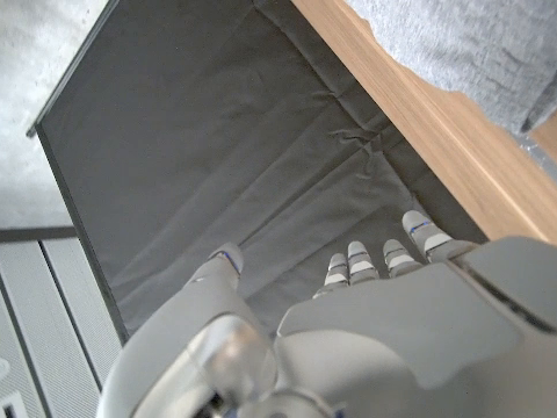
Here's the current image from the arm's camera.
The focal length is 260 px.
Q: Which one is closer to the lens, point (62, 319) or point (19, 70), in this image?
A: point (19, 70)
Q: Are the camera and point (36, 393) separated by more than 50 cm?
A: yes
Q: which of point (187, 191) and point (308, 268) does the camera see from farther away
A: point (187, 191)
Q: how far is point (36, 393) from point (84, 247) in real life
In cm, please. Number only.
A: 84.5
Q: Work out how far point (84, 247) is from the camera's viewpoint. In cm, please. Number only.
A: 76.2
Q: Range to point (311, 51) (cm)? Number only.
A: 53.6
Q: Based on this photo, what's the distance between point (308, 268) and point (62, 319) (cm)? Number only.
A: 142.0
